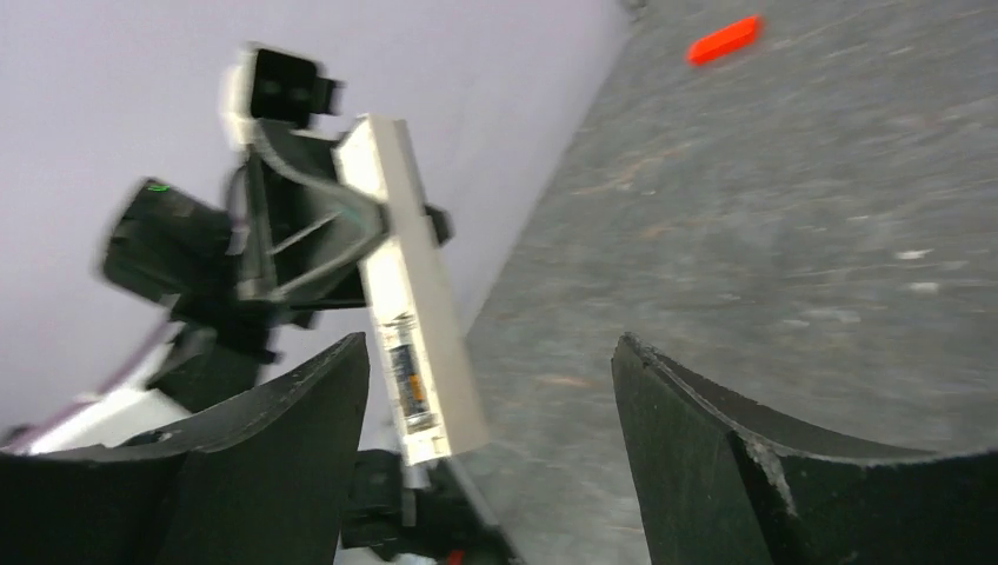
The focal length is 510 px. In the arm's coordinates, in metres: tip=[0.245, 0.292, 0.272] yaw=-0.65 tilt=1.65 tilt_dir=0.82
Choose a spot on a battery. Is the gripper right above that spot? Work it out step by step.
Battery: at (417, 414)
Where the gripper would land: (888, 545)
Gap right in the picture ≈ -0.063 m
Gap up in the picture ≈ 0.011 m
Picture right, in the arm's axes = (cos(yaw), sin(yaw)) = (cos(-0.65), sin(-0.65)) = (0.796, -0.605)
Picture up, in the arm's axes = (-sin(yaw), cos(yaw)) = (0.605, 0.796)
Move = gap right * picture right + gap up * picture up = -0.063 * (0.796, -0.605) + 0.011 * (0.605, 0.796) = (-0.043, 0.047) m
Target = tip + move = (0.245, 0.292) + (-0.043, 0.047) = (0.202, 0.339) m
Length of the move = sqrt((-0.043)^2 + 0.047^2) = 0.064 m
Lined up (within 0.02 m)? 0.064 >= 0.02, so no
